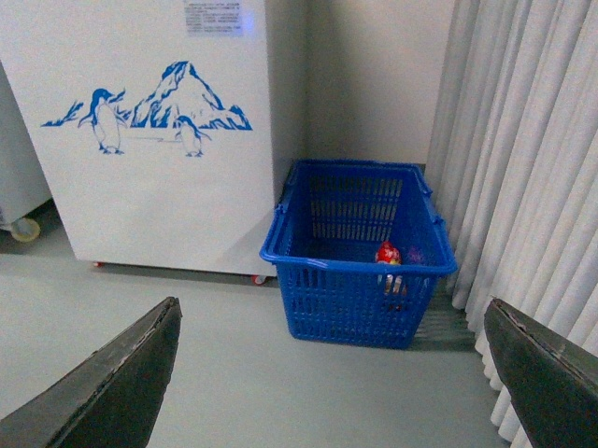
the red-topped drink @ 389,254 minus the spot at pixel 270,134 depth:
20.5 cm.
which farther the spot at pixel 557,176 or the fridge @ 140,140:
The fridge @ 140,140.
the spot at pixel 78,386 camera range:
6.8 cm.
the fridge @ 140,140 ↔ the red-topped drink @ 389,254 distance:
61.1 cm.
